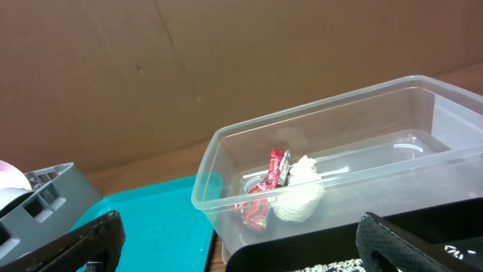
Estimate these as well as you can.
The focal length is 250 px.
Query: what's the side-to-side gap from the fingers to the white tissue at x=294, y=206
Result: Right: 54 mm.
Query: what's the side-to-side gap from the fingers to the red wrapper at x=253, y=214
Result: Right: 14 mm.
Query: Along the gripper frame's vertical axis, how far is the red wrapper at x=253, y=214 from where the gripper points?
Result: Down: 106 mm.
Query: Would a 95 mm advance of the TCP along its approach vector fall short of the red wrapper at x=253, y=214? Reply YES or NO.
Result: YES.
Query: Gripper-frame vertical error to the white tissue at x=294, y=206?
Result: Down: 94 mm.
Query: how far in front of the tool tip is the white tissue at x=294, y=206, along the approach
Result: ~119 mm.
